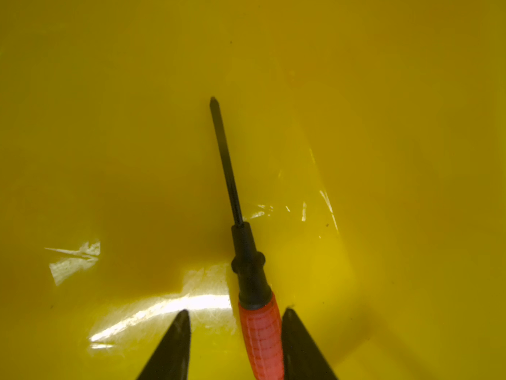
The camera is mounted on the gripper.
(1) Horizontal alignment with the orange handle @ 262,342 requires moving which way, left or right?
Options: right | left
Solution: right
